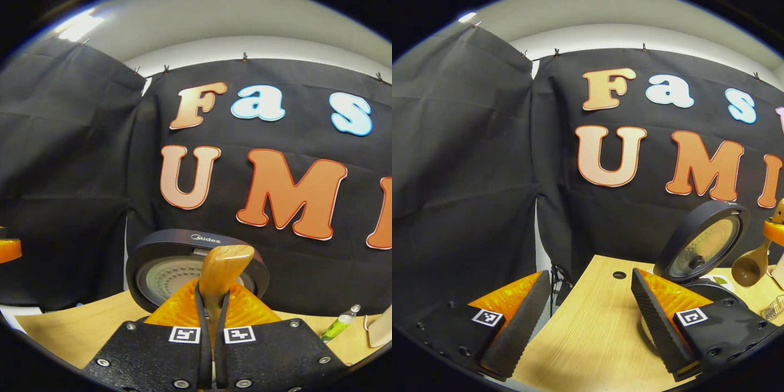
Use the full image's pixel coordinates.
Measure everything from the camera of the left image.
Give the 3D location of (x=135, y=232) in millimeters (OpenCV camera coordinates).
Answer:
(-390, 259, 1067)

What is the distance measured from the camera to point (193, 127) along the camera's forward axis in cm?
80.3

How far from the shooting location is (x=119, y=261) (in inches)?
40.51

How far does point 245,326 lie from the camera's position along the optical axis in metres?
0.06

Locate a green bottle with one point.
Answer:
(340, 323)

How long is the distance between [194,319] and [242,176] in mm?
635

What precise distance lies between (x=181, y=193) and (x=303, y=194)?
1.736 feet

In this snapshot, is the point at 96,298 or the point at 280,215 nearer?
the point at 280,215

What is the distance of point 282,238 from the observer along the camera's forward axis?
559 millimetres

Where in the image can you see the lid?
[197,261]

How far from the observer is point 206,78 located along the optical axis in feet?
2.57

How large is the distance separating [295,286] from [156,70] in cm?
168.4

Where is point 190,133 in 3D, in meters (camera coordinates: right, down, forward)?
(-0.033, -0.341, 0.810)

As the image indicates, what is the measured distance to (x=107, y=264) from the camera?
939mm

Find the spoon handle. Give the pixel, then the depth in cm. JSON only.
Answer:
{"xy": [222, 269], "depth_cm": 10.1}

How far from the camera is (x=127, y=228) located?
1068 mm

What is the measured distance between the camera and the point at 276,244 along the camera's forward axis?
1.872 ft

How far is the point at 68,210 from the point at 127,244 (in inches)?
19.94

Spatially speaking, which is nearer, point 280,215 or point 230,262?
point 230,262

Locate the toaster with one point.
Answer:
(389, 323)

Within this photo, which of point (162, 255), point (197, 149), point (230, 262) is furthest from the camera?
point (197, 149)
